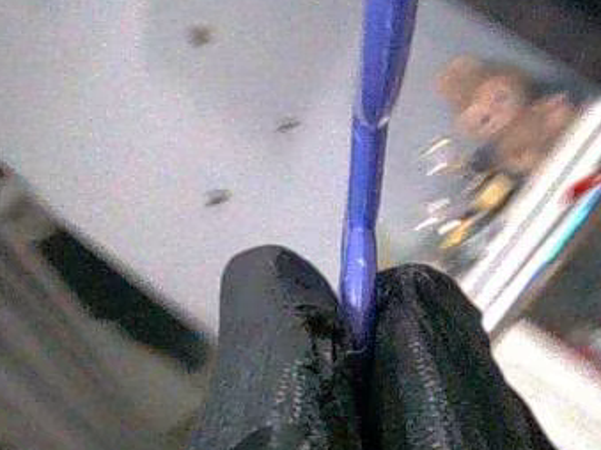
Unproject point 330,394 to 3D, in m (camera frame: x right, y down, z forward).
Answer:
(0.003, 0.016, 0.067)

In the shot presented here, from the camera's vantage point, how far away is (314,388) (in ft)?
0.219

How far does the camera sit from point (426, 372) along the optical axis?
68 mm

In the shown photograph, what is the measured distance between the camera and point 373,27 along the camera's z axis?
7.7cm

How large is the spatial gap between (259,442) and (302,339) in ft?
0.044

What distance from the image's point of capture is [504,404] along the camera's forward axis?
6.7 centimetres

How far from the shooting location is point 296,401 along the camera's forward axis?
0.212 feet

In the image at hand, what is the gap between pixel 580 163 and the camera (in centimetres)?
90.2

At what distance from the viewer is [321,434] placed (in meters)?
0.062

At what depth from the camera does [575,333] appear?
0.992 m

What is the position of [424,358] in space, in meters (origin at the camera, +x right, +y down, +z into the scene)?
(0.012, 0.013, 0.069)

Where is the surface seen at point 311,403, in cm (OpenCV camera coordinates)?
(0.1, 1.6, 6.5)

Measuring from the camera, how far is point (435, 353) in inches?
2.76
